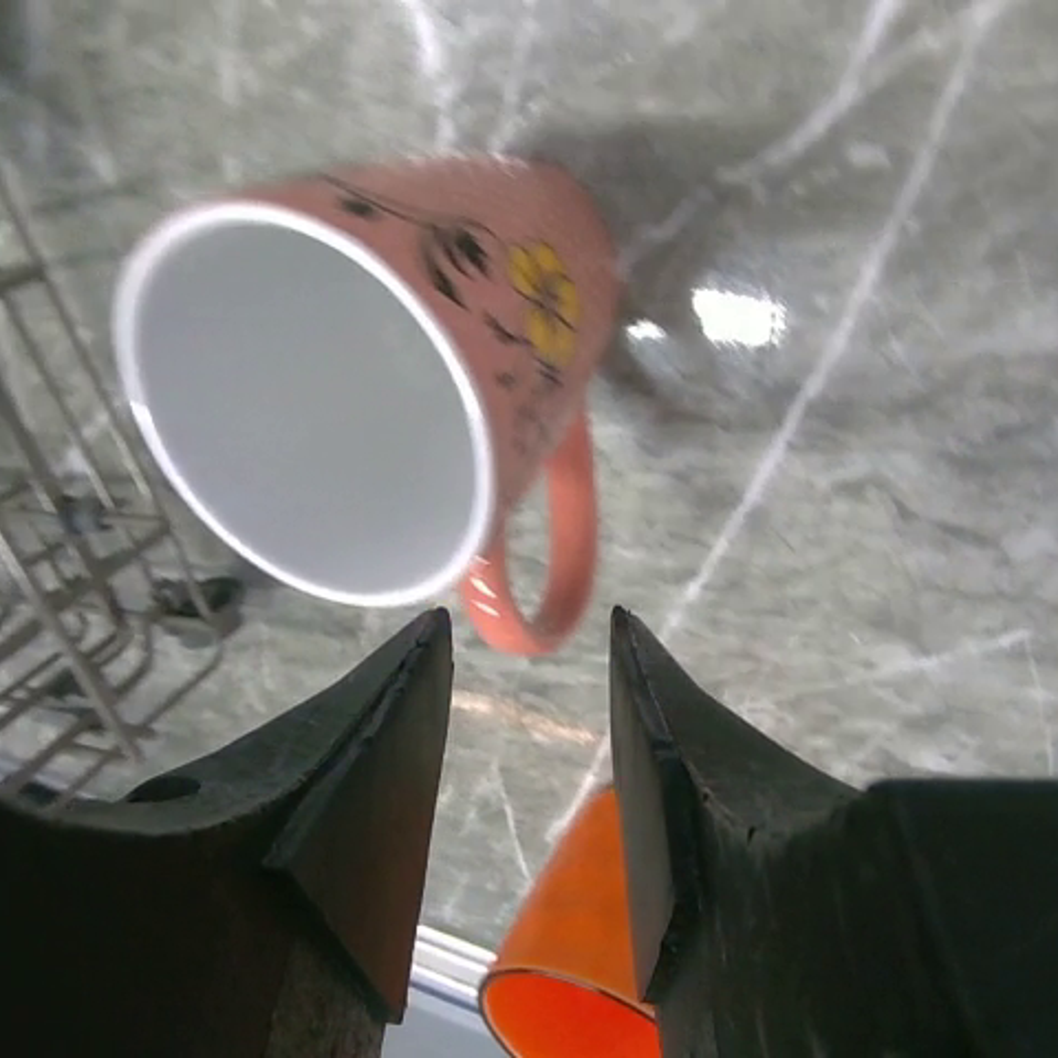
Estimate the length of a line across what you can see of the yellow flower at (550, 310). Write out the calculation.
Real span ≈ 2.4 cm
Edges: (532, 243), (565, 365)
Span in the image = √((565 − 532)² + (365 − 243)²) = 126 px
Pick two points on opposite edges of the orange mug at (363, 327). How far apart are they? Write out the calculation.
Real span ≈ 8.4 cm
Edges: (340, 600), (377, 165)
Span in the image = √((377 − 340)² + (600 − 165)²) = 437 px
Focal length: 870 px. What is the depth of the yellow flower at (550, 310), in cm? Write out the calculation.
Depth = focal length × real span / span in the image = 870 × 2.4 / 126 = 16.6 cm
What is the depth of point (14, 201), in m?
0.303
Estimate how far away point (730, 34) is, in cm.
18.8
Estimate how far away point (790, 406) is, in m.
0.228
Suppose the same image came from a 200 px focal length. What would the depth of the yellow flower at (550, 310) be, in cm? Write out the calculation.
Depth = focal length × real span / span in the image = 200 × 2.4 / 126 = 3.8 cm
